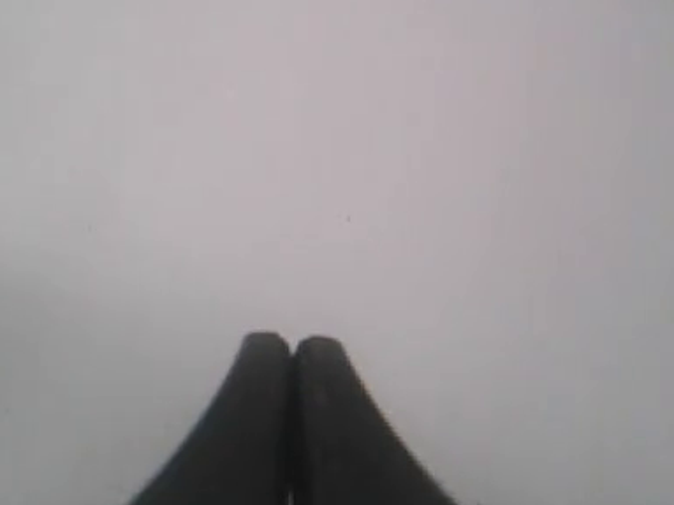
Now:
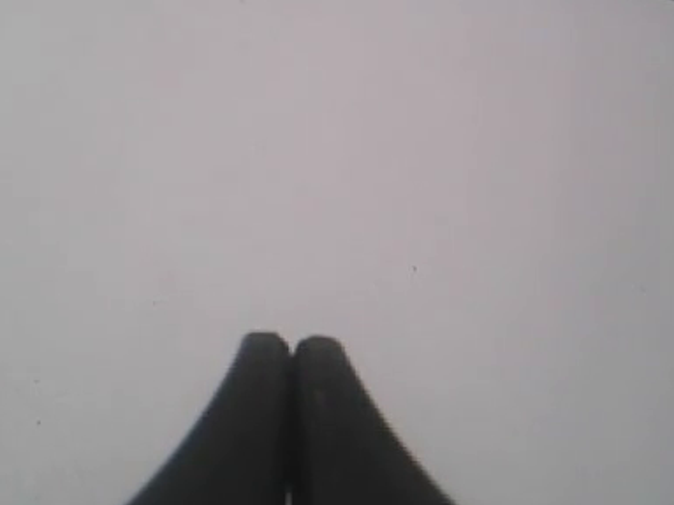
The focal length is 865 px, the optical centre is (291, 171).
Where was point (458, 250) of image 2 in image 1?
[398, 208]
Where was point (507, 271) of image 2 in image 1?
[442, 234]
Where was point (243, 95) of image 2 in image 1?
[205, 22]
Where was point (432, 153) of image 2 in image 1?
[386, 107]
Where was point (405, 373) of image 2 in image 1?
[330, 323]
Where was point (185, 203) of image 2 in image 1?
[133, 128]
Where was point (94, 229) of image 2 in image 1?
[36, 144]
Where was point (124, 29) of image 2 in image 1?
out of view
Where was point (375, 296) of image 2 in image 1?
[312, 244]
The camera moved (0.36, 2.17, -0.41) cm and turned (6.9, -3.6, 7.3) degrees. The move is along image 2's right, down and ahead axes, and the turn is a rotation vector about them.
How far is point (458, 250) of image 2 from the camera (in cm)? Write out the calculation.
In image 1: (398, 208)
Lens distortion: small
Corrected for the turn = (398, 208) rotated by (-6.9, 3.6, -7.3) degrees = (466, 296)
Disparity in y = 296 - 250 = 46 px
Pixels from centre = 296 - 171 = 125 px
Depth = (focal length * move down - pixels from centre * move ahead) / disparity = (865 * 2.17 - 125 * (-0.41)) / 46 = (1877.05 - (-51.25)) / 46 = 1928.3 / 46 = 41.9 cm
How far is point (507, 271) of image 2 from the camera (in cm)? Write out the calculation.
In image 1: (442, 234)
Lens distortion: small
Corrected for the turn = (442, 234) rotated by (-6.9, 3.6, -7.3) degrees = (515, 318)
Disparity in y = 318 - 271 = 47 px
Pixels from centre = 318 - 171 = 147 px
Depth = (focal length * move down - pixels from centre * move ahead) / disparity = (865 * 2.17 - 147 * (-0.41)) / 47 = (1877.05 - (-60.27)) / 47 = 1937.32 / 47 = 41.2 cm
